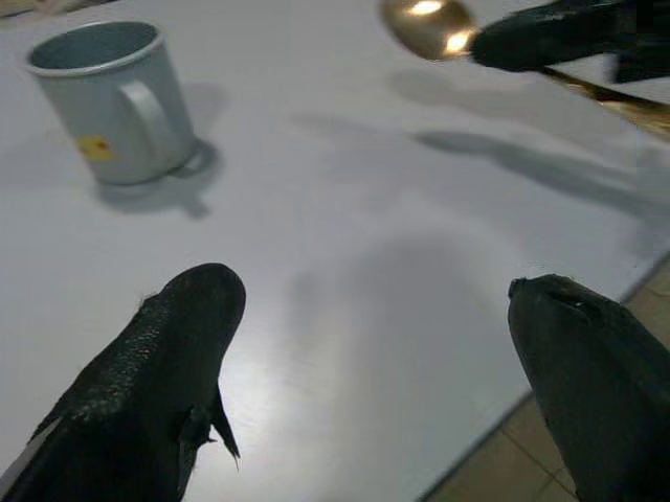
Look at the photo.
Let me check the distance from the point at [341, 463] to the point at [418, 387]. Measure in centimeters. Tell me briefly.

Looks like 4.4 cm.

Along the camera's depth axis, how much farther is the point at [539, 199] than the point at [341, 463]? Measure in centimeters. Tell me briefly.

By about 9.0 cm.

Please verify whether the lens is less than 40 cm from the point at [294, 462].

yes

How far away does the point at [418, 387] sit from the point where this was shot? Measure in centimeters. Answer in a sentence.

It's about 18.0 cm away.

How far from the camera would you say the point at [349, 369] is? Measure in centimeters. Tell me briefly.

Roughly 18.8 cm from the viewpoint.

From where this photo was taken, how far away is the point at [391, 95]? Measure in centimeters. Tell me briefly.

About 34.0 cm.

